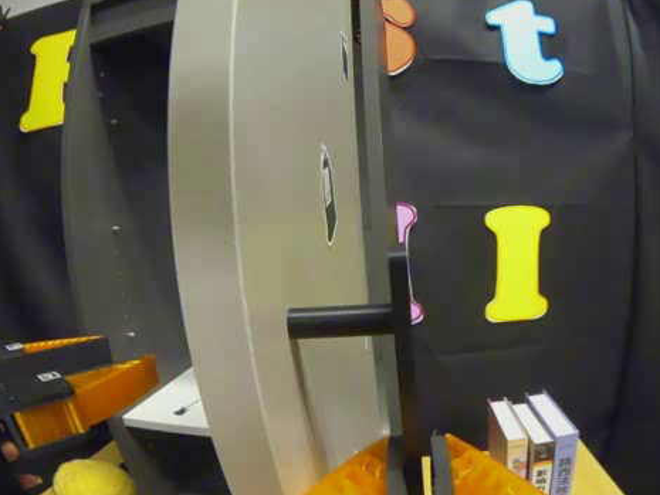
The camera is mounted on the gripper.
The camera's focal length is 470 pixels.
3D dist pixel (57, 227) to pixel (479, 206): 1.019 meters
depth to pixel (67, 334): 0.965 meters
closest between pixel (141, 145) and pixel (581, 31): Pixel (141, 145)
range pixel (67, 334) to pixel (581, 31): 1.590 meters
